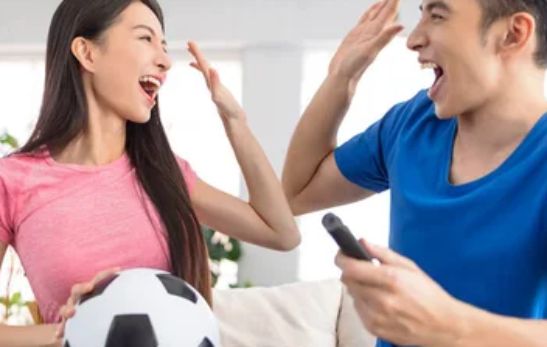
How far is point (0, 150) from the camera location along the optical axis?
21.8 feet

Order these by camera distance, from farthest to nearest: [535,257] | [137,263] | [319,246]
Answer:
[319,246], [137,263], [535,257]

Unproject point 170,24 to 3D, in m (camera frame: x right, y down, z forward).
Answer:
(-0.81, -1.17, 7.00)

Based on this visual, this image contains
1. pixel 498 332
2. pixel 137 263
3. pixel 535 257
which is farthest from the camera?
pixel 137 263

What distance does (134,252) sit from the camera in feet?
5.22

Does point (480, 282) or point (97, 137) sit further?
point (97, 137)

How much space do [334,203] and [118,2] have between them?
573 millimetres

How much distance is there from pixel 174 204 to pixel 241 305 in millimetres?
739

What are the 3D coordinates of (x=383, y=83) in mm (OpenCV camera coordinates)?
(849, -701, 7051)

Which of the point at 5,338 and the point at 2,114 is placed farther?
the point at 2,114

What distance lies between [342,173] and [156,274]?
20.6 inches

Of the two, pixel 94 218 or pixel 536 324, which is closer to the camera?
pixel 536 324

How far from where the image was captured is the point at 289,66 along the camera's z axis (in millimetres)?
7044

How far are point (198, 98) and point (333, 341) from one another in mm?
4983

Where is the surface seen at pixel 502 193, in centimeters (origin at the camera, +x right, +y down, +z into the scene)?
(33, 3, 134)

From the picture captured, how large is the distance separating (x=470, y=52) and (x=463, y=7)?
74 millimetres

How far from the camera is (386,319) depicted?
1.05 m

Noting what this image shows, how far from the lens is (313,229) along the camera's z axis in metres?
6.87

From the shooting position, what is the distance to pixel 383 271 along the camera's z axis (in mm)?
1017

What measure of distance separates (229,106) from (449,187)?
1.61ft

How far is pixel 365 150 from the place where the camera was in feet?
5.51

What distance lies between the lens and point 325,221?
102cm

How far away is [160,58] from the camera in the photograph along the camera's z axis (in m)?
1.71
